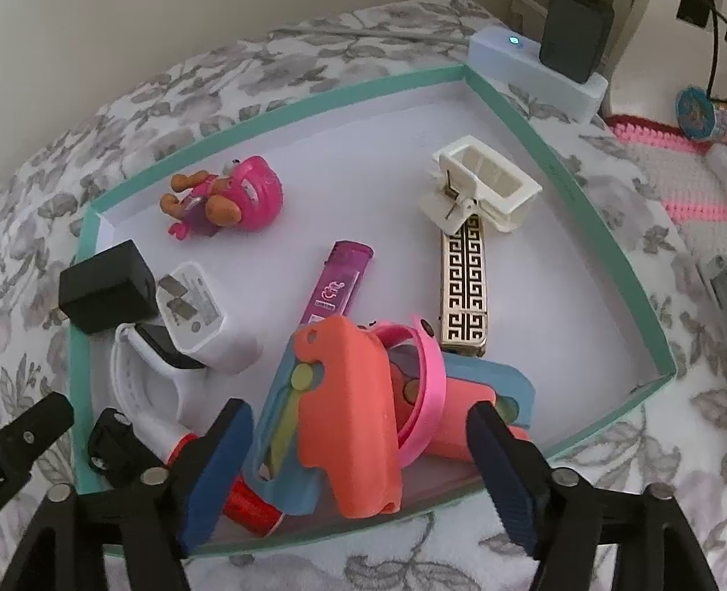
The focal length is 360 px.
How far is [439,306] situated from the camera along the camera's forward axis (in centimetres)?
17.0

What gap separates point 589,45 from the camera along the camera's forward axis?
0.540ft

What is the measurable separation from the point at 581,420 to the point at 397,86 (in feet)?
0.740

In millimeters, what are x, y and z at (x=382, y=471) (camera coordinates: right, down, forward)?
(6, 51, 97)

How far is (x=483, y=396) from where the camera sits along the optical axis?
0.429 ft

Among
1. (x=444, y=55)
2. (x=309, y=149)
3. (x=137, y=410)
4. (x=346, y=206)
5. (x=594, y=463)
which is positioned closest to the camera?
(x=594, y=463)

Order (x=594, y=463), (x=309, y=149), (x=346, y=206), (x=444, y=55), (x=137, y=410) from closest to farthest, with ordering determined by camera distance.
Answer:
1. (x=594, y=463)
2. (x=137, y=410)
3. (x=346, y=206)
4. (x=309, y=149)
5. (x=444, y=55)

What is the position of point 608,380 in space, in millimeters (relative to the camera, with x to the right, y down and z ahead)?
(120, 40, 143)

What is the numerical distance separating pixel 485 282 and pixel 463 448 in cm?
7.3

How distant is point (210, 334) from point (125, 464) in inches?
3.23

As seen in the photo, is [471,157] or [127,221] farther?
[127,221]

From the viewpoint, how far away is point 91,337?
17.5cm

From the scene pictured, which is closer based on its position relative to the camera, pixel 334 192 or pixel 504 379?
pixel 504 379

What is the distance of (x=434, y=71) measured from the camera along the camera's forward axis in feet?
0.683

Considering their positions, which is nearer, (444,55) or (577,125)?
(577,125)

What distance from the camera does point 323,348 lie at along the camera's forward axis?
12.3 centimetres

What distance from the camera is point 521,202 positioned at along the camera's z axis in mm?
152

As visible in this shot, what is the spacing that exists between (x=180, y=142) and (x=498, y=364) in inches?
10.73

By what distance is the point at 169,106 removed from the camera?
28.8cm

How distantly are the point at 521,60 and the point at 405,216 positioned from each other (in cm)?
17.1

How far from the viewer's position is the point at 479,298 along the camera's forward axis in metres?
0.152

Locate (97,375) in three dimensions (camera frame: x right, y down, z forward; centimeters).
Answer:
(-15.9, 4.7, 16.9)

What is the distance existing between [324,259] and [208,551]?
153mm
